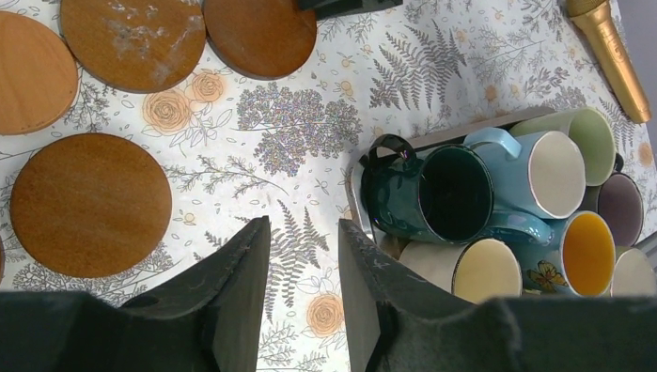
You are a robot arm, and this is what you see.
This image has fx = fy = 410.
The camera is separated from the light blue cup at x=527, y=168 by 36.8 centimeters.
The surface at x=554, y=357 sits 3.2 centimeters from the camera.
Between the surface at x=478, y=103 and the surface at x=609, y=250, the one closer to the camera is the surface at x=609, y=250.
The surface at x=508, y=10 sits 54.1 centimeters from the camera.
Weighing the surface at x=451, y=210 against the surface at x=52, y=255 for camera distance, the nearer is the surface at x=52, y=255.
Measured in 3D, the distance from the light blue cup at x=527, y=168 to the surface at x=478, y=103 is 16.2 centimeters.
